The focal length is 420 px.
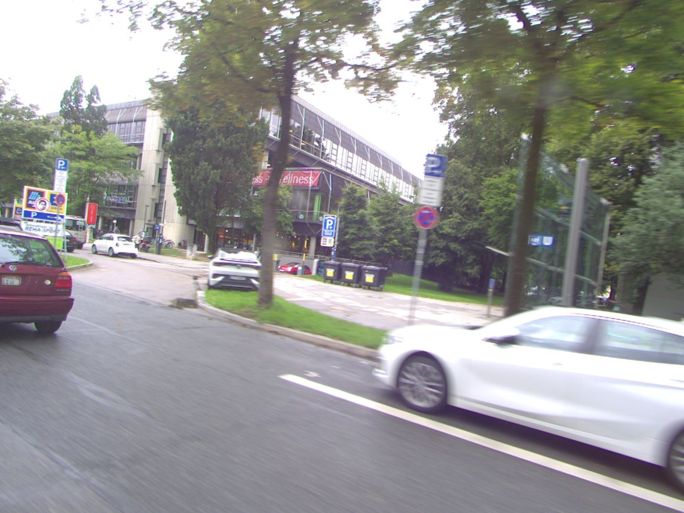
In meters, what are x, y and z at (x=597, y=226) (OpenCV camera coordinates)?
(8.79, -0.99, 14.08)

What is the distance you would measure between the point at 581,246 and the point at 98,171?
49536 mm

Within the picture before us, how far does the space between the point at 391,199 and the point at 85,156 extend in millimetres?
38043

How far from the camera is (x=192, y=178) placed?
1352 inches

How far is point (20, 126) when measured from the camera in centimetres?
2132

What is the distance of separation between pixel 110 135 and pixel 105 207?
9305 millimetres

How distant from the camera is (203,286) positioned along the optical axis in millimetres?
17495

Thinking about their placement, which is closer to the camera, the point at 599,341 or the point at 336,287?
the point at 599,341

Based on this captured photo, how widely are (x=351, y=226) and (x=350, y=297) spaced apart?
12714 mm

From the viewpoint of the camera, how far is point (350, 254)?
3214 centimetres

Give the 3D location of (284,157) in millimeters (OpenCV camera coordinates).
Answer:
(-1381, -2330, 10496)

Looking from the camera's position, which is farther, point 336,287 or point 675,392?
point 336,287

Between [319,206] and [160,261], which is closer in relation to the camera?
[160,261]

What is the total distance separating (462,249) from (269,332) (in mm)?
27766

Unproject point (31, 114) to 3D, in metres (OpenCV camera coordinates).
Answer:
(-16.72, -7.35, 24.05)

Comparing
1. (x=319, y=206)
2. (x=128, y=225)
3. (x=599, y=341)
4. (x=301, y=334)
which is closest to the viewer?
(x=599, y=341)

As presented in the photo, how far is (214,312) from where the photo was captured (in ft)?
34.5

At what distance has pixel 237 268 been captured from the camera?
14505mm

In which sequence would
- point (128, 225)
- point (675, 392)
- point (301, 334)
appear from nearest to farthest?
point (675, 392), point (301, 334), point (128, 225)

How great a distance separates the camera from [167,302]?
11682mm

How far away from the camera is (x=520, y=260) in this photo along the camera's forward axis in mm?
7048

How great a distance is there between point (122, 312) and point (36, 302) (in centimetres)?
400

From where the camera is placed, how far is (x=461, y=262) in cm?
3972
